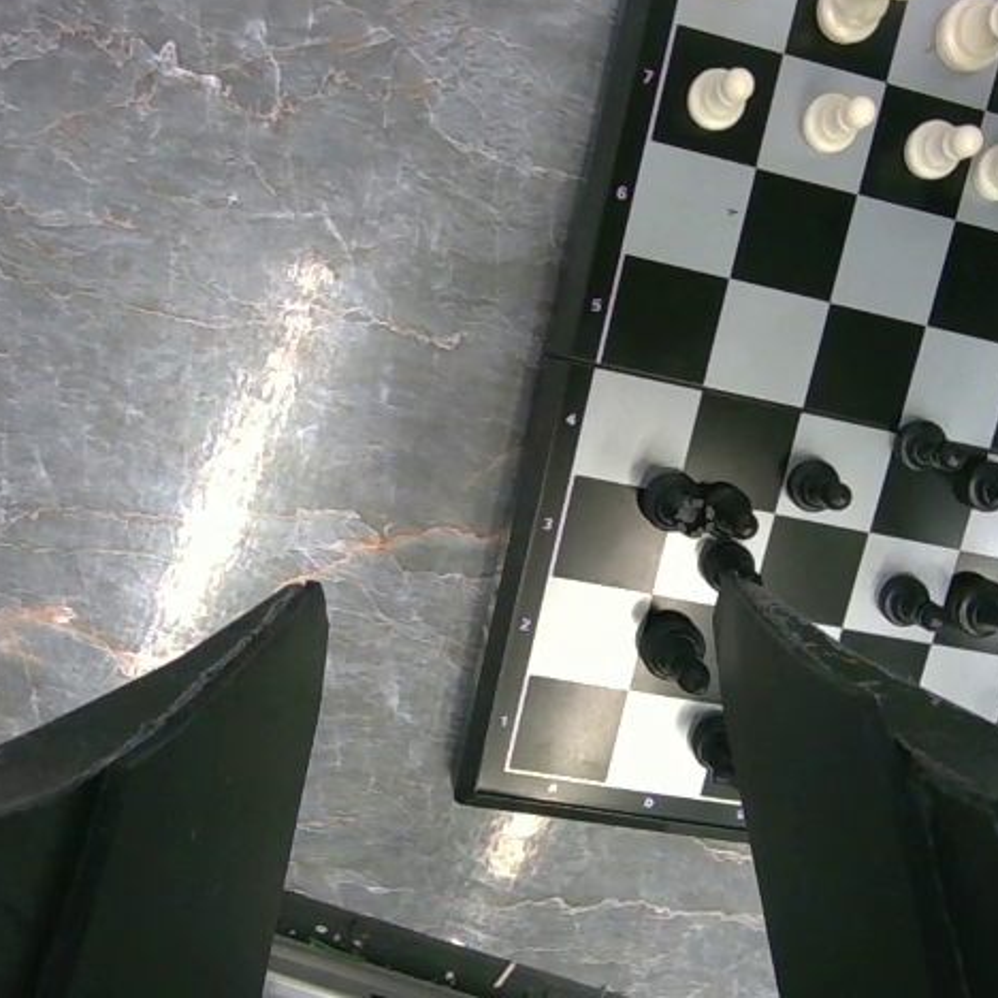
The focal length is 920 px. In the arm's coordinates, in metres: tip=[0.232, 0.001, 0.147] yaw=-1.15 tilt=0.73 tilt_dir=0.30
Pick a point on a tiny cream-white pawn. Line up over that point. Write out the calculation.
Tiny cream-white pawn: at (939, 143)
Where the gripper would land: (470, 480)
Gap right in the image ≈ 0.131 m
Gap up in the image ≈ 0.098 m
Image right, in the arm's axes = (cos(yaw), sin(yaw)) = (cos(-1.15), sin(-1.15)) = (0.408, -0.913)
Image up, in the arm's axes = (-sin(yaw), cos(yaw)) = (0.913, 0.408)
Move = gap right × image right + gap up × image up = 0.131 × (0.408, -0.913) + 0.098 × (0.913, 0.408) = (0.143, -0.080) m
Goal = tip + move = (0.232, 0.001) + (0.143, -0.080) = (0.375, -0.079) m
Length of the move = √(0.143² + (-0.080)²) = 0.164 m
Lined up already (within 0.02 m)? 0.164 ≥ 0.02, so no
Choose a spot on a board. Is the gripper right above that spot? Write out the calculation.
Board: at (813, 299)
Where the gripper would land: (470, 480)
Gap right in the image ≈ 0.100 m
Gap up in the image ≈ 0.055 m
Image right, in the arm's axes = (cos(yaw), sin(yaw)) = (cos(-1.15), sin(-1.15)) = (0.408, -0.913)
Image up, in the arm's axes = (-sin(yaw), cos(yaw)) = (0.913, 0.408)
Move = gap right × image right + gap up × image up = 0.100 × (0.408, -0.913) + 0.055 × (0.913, 0.408) = (0.091, -0.069) m
Goal = tip + move = (0.232, 0.001) + (0.091, -0.069) = (0.323, -0.068) m
Length of the move = √(0.091² + (-0.069)²) = 0.114 m
Lined up (within 0.02 m)? 0.114 ≥ 0.02, so no
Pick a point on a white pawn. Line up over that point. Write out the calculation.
White pawn: at (839, 114)
Where the gripper would land: (470, 480)
Gap right in the image ≈ 0.099 m
Gap up in the image ≈ 0.105 m
Image right, in the arm's axes = (cos(yaw), sin(yaw)) = (cos(-1.15), sin(-1.15)) = (0.408, -0.913)
Image up, in the arm's axes = (-sin(yaw), cos(yaw)) = (0.913, 0.408)
Move = gap right × image right + gap up × image up = 0.099 × (0.408, -0.913) + 0.105 × (0.913, 0.408) = (0.136, -0.048) m
Goal = tip + move = (0.232, 0.001) + (0.136, -0.048) = (0.368, -0.047) m
Length of the move = √(0.136² + (-0.048)²) = 0.144 m
Lined up already (within 0.02 m)? 0.144 ≥ 0.02, so no
